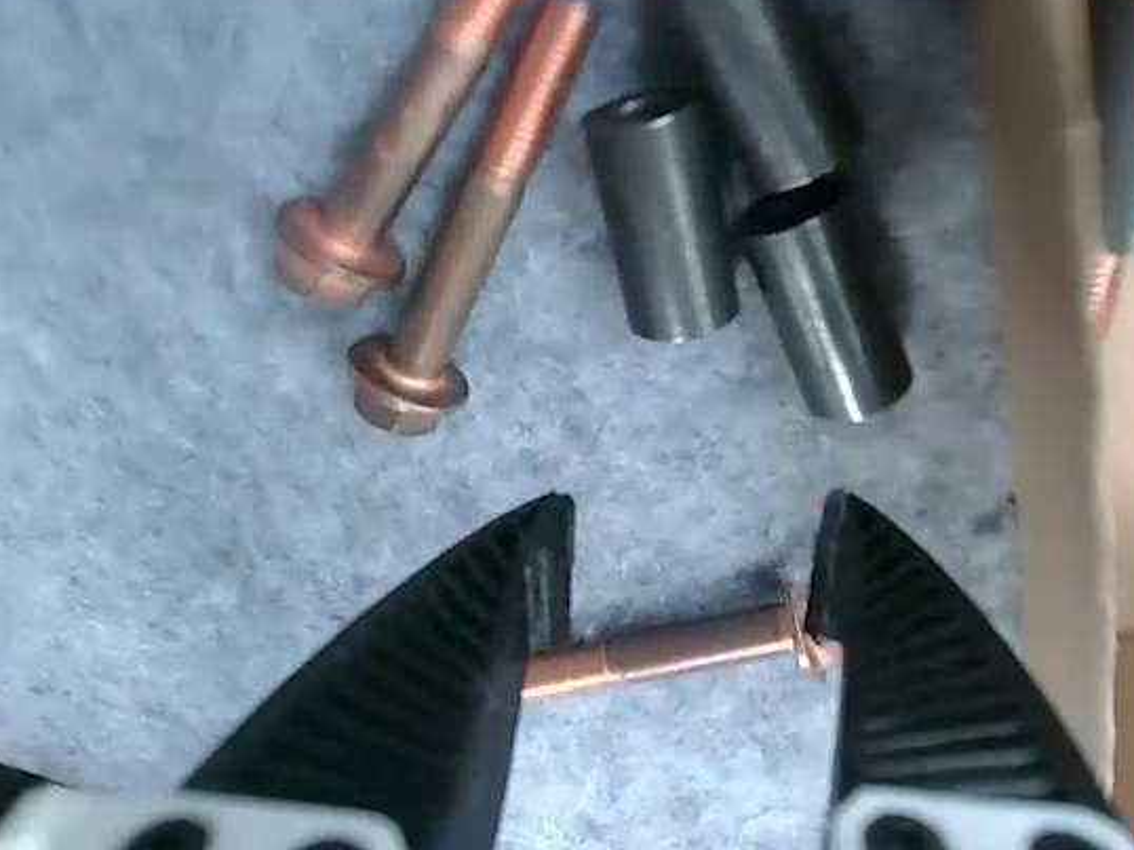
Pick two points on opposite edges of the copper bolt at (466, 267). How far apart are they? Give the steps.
Real size ≈ 6.8 cm
Edges: (378, 427), (585, 52)
Size in pixels = √((585 − 378)² + (427 − 52)²) = 428 px
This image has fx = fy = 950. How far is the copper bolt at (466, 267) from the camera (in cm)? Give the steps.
Depth = focal length × real size / size in pixels = 950 × 6.8 / 428 = 15.1 cm
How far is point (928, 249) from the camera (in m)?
0.151
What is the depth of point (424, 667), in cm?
9.4
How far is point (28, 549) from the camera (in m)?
0.192
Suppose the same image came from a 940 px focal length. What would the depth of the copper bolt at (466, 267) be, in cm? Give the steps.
Depth = focal length × real size / size in pixels = 940 × 6.8 / 428 = 14.9 cm
